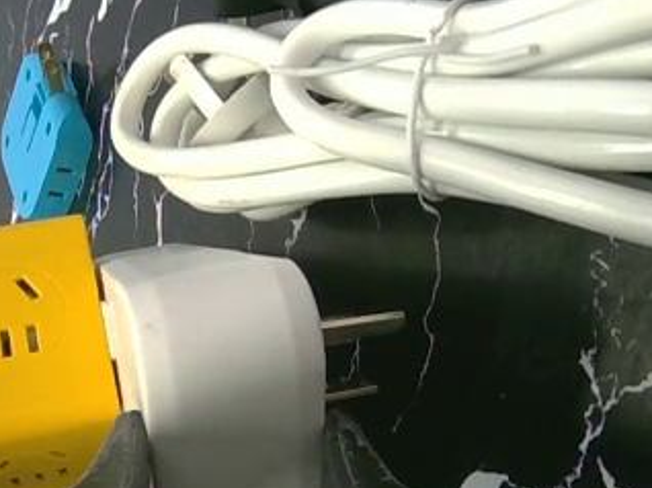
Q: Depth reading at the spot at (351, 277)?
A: ~19.9cm
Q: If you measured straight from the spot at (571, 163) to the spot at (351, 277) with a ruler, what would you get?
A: ~8.2cm
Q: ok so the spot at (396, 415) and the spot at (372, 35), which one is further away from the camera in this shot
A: The spot at (396, 415)
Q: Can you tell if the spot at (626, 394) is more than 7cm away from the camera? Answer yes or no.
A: Yes
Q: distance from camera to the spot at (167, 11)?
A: ~28.8cm
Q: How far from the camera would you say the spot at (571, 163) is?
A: ~12.6cm
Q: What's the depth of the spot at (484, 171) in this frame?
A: ~13.2cm
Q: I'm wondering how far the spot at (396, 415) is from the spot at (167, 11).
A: ~17.6cm
